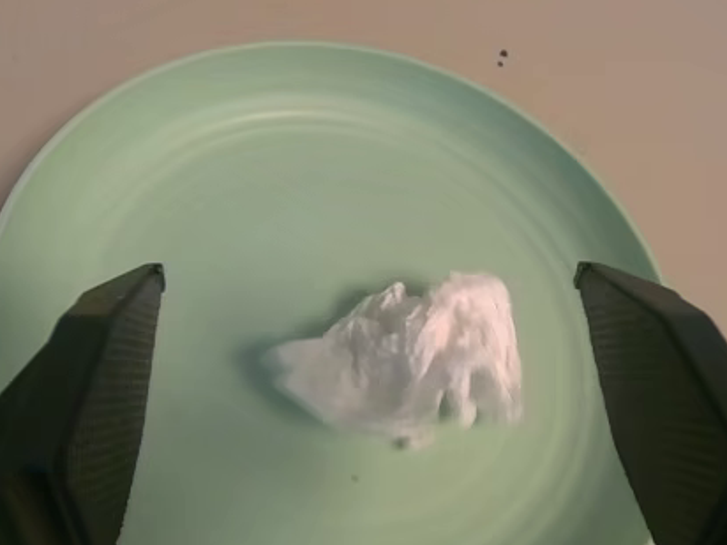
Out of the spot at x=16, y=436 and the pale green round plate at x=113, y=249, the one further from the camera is the pale green round plate at x=113, y=249.
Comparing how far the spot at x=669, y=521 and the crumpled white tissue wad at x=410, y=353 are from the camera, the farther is the crumpled white tissue wad at x=410, y=353.
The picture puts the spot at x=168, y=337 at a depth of 195 mm.
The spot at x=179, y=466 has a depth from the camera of 179 mm.
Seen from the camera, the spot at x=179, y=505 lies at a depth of 174 mm.
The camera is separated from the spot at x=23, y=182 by 182 mm.
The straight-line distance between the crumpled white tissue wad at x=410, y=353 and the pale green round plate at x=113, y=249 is 91 mm.
